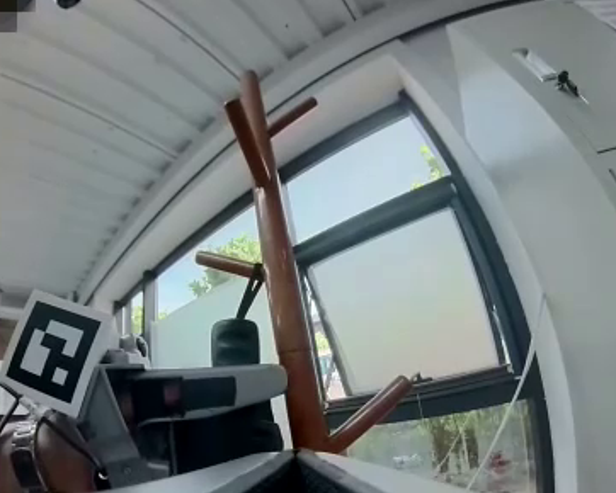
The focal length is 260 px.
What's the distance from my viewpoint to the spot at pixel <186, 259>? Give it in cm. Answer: 211.9 cm.
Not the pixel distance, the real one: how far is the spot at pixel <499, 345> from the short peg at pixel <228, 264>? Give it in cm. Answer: 118.1 cm.
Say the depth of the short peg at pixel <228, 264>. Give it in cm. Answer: 26.7 cm.
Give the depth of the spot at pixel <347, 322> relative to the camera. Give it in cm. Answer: 126.4 cm.
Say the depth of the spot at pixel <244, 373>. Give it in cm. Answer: 14.9 cm.
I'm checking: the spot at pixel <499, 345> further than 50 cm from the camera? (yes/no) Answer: Yes.
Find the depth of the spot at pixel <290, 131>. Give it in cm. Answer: 155.4 cm.
